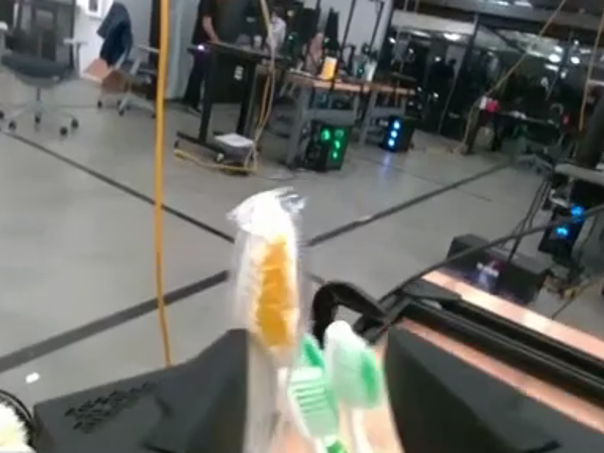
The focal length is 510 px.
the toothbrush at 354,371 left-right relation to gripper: Right
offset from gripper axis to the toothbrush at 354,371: 0.017 m to the right, 0.031 m down
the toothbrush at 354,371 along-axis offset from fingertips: 0.038 m
